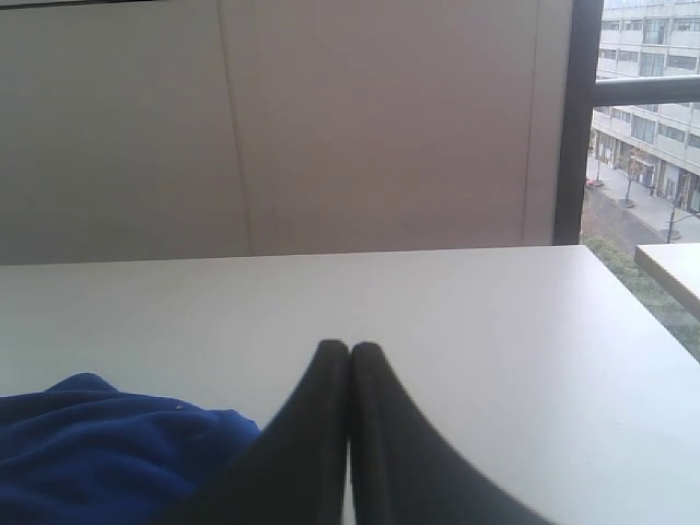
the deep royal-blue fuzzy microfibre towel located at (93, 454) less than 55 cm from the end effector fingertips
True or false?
true
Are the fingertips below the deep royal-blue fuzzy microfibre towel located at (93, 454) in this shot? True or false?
false
